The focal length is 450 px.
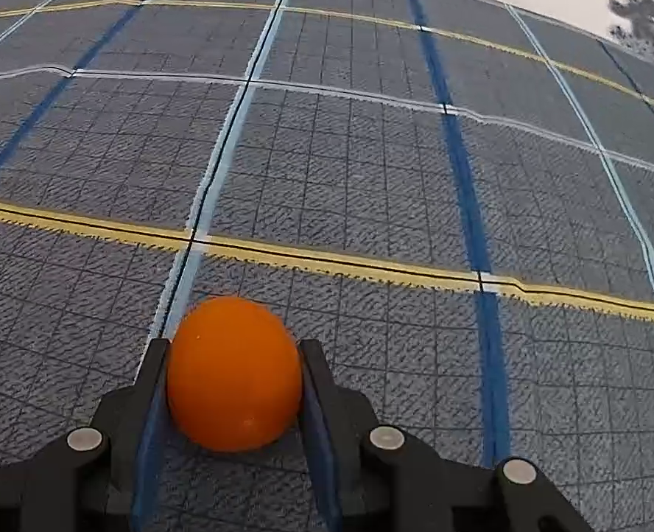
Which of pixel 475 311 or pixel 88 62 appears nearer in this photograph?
pixel 475 311

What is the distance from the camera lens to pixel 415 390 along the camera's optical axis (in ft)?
0.431

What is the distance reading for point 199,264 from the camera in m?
0.148

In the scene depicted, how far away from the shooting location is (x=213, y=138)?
0.613ft

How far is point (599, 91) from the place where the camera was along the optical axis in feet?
0.920

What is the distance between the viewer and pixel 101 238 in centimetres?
14.8

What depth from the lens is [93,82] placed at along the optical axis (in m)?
0.207

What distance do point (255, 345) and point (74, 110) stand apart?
171 mm

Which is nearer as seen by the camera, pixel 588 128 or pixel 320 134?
pixel 320 134

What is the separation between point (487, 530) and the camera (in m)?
0.070

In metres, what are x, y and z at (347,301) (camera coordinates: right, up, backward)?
(0.007, -0.011, -0.147)

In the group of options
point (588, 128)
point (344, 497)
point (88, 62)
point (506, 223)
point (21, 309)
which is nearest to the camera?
point (344, 497)

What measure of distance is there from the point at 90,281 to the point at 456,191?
147 millimetres

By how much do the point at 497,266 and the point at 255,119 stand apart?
0.123 m

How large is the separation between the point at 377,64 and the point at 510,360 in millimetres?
181

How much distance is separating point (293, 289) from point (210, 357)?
0.174 ft

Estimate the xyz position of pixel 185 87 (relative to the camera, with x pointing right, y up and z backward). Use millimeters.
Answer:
(-70, 91, -209)

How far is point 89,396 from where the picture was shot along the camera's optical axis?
4.51 inches

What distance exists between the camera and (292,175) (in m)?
0.178

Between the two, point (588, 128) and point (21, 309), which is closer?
point (21, 309)

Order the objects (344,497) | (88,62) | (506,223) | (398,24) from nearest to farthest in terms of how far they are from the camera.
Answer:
(344,497) → (506,223) → (88,62) → (398,24)

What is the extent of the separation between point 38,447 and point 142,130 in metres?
0.143

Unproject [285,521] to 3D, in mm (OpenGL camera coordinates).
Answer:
(-8, -66, -104)
